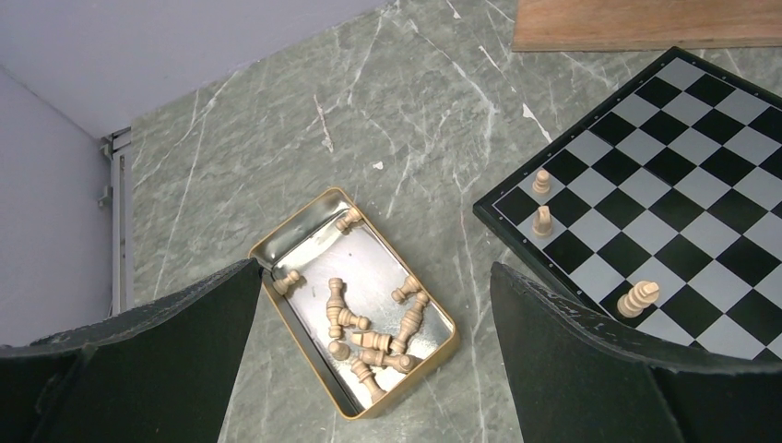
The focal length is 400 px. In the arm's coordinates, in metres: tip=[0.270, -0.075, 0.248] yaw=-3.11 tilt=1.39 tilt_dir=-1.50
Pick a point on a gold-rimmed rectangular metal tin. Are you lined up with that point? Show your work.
Gold-rimmed rectangular metal tin: at (305, 246)
Going straight down, the gripper lands at: (436, 361)
Gap right in the image: about -0.139 m
Gap up in the image: about 0.127 m
Image right, in the arm's axes = (cos(yaw), sin(yaw)) = (cos(-3.11), sin(-3.11)) = (-1.000, -0.032)
Image up, in the arm's axes = (-sin(yaw), cos(yaw)) = (0.032, -1.000)
Move = gap right * image right + gap up * image up = -0.139 * (-1.000, -0.032) + 0.127 * (0.032, -1.000) = (0.143, -0.123) m
Goal = tip + move = (0.270, -0.075) + (0.143, -0.123) = (0.413, -0.198) m
Distance to move = sqrt(0.143^2 + (-0.123)^2) = 0.189 m
Lined up (within 0.02 m)? 0.189 >= 0.02, so no
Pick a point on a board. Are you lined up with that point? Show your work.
Board: at (663, 166)
Going straight down, the gripper lands at: (436, 361)
Gap right in the image: about 0.218 m
Gap up in the image: about 0.167 m
Image right, in the arm's axes = (cos(yaw), sin(yaw)) = (cos(-3.11), sin(-3.11)) = (-1.000, -0.032)
Image up, in the arm's axes = (-sin(yaw), cos(yaw)) = (0.032, -1.000)
Move = gap right * image right + gap up * image up = 0.218 * (-1.000, -0.032) + 0.167 * (0.032, -1.000) = (-0.213, -0.174) m
Goal = tip + move = (0.270, -0.075) + (-0.213, -0.174) = (0.057, -0.249) m
Distance to move = sqrt((-0.213)^2 + (-0.174)^2) = 0.275 m
Lined up (within 0.02 m)? 0.275 >= 0.02, so no
